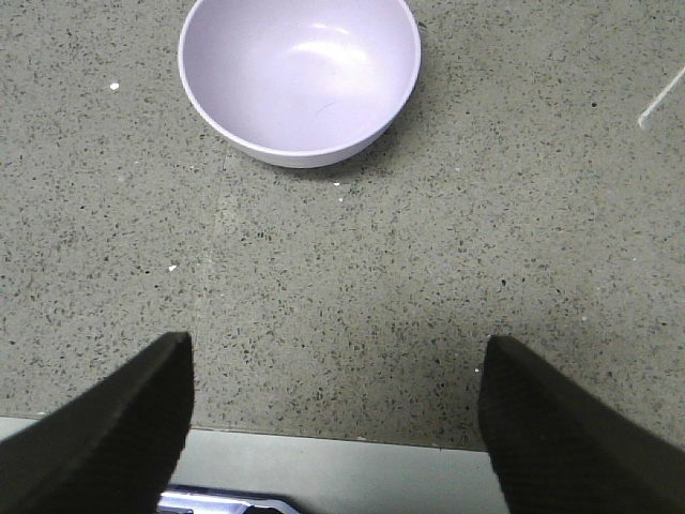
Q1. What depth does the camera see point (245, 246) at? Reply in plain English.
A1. Its depth is about 316 millimetres.

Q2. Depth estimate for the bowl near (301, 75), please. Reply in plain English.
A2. Close to 344 millimetres.

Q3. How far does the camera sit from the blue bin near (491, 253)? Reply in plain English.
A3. I can't find the blue bin in this picture.

